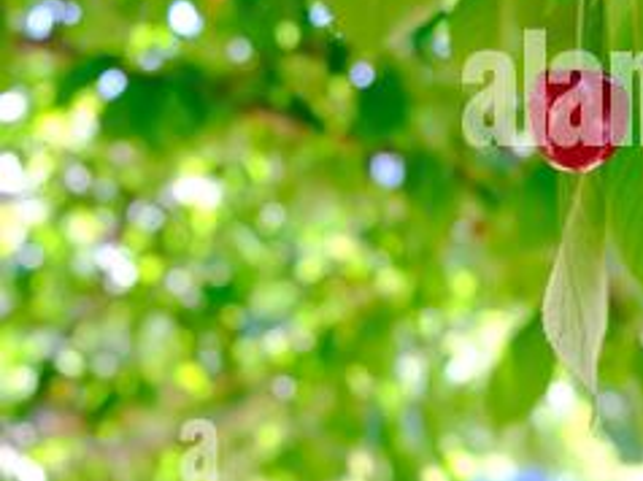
For this image, determine the depth of the red cherry located at column 576, row 117.
55.1 cm

Depth of point column 601, row 79 from the viewer?
56.0 cm

In this picture, how far from the camera is point column 560, row 290?
54.3 cm

If you stretched a string from the red cherry located at column 576, row 117 straight to point column 609, row 36, how long would it be?
4.3 cm

At what distance from the camera does point column 609, row 36 appear?
58.9 cm

